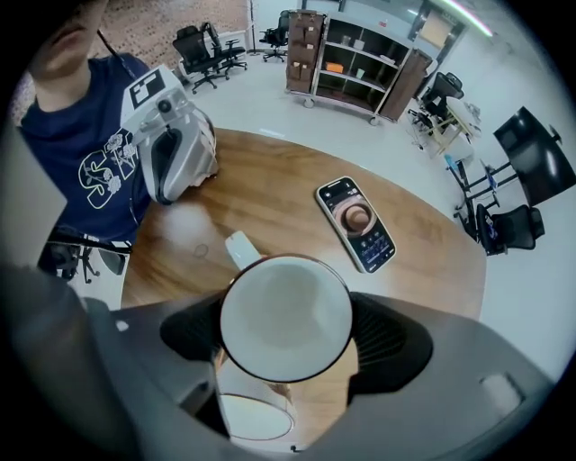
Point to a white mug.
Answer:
(285, 316)

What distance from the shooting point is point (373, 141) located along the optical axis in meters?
1.191

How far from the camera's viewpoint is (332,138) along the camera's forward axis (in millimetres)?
1144

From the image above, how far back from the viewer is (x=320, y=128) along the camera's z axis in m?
1.168

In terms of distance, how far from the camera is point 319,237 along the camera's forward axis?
19.4 centimetres

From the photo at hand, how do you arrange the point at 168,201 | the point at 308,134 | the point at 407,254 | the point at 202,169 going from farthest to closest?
the point at 308,134
the point at 407,254
the point at 202,169
the point at 168,201

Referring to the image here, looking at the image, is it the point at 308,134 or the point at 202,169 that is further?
the point at 308,134

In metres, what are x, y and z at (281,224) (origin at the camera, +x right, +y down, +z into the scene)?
(-0.014, -0.004, 0.196)

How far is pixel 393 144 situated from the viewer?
1.227 meters

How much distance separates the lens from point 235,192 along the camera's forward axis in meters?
0.205

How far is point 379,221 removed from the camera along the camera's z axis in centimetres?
19.7

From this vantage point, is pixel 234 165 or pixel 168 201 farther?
pixel 234 165

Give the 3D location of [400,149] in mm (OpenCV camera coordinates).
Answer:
(1299, -935, 1222)

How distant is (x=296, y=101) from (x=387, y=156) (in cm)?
122.4

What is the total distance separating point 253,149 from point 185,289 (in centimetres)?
26.4

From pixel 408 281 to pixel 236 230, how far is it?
29.8cm

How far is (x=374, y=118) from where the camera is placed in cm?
120.2

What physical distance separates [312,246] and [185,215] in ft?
0.688
